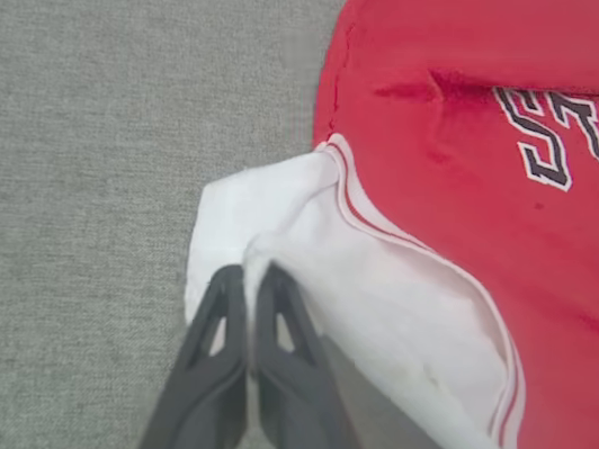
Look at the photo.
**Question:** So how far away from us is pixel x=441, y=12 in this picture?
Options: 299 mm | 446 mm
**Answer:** 299 mm

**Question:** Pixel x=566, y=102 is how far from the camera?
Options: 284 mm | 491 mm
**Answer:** 284 mm

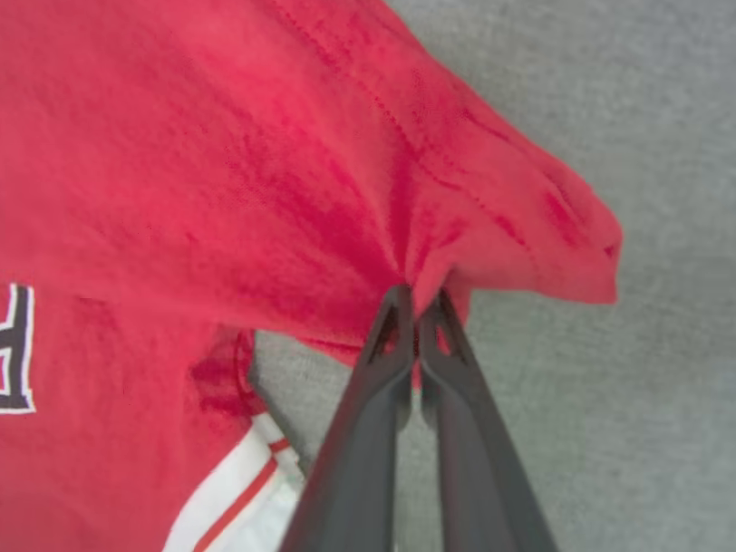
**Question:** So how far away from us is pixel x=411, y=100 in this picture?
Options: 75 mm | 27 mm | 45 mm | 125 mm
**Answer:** 125 mm

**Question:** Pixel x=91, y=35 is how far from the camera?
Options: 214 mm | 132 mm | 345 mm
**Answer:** 132 mm

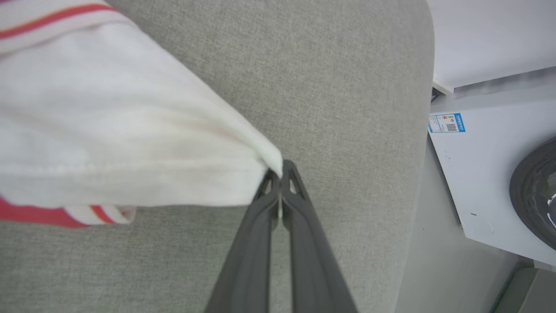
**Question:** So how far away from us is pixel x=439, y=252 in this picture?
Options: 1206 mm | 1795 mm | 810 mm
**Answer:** 810 mm

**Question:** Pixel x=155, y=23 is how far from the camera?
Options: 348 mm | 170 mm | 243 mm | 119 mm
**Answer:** 119 mm

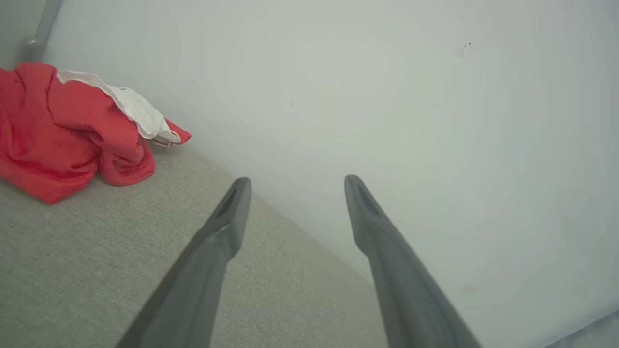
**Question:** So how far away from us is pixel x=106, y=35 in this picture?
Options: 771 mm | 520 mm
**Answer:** 520 mm

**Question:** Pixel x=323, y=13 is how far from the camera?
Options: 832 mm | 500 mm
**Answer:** 500 mm

